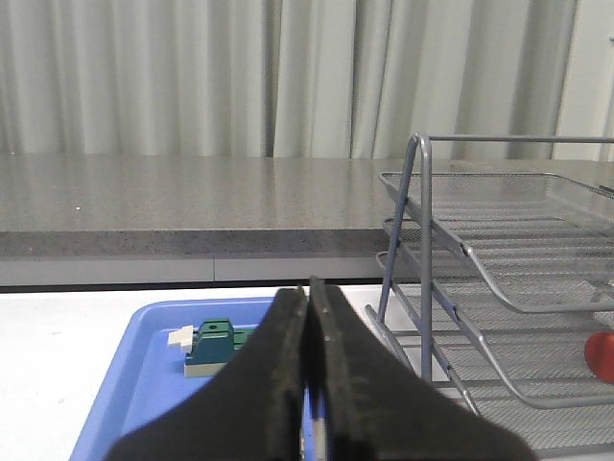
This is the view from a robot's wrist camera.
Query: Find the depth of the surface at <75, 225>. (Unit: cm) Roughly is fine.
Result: 70 centimetres, roughly.
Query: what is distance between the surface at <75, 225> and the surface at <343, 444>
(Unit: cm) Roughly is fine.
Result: Estimated: 72 centimetres.
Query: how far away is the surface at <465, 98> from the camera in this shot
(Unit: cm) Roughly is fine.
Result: It's 133 centimetres away.
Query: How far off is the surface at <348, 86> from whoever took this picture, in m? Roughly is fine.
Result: That's 1.26 metres.
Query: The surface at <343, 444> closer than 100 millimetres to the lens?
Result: Yes.
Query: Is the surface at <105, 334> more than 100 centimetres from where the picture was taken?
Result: No.
